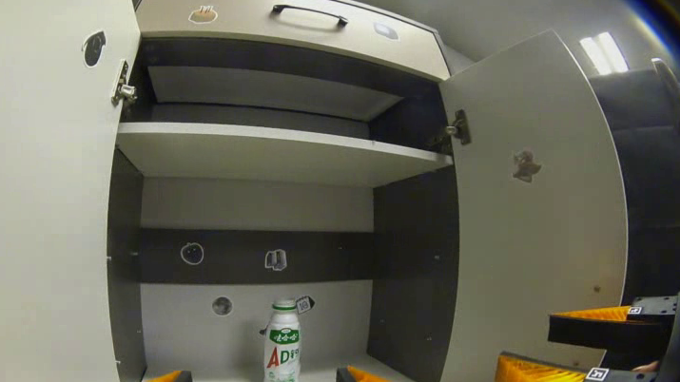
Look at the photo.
1. Taking depth into account, what's the distance between point (231, 85) and point (385, 172)?
333 millimetres
2. please estimate depth for point (400, 236)
595 millimetres
3. Say the depth of point (443, 220).
486 millimetres
4. is point (400, 380) closer than 320 millimetres to the camera
no
5. What is the depth value of point (223, 320)?
511 millimetres
6. how far apart point (400, 236) and point (223, 320)
400 millimetres
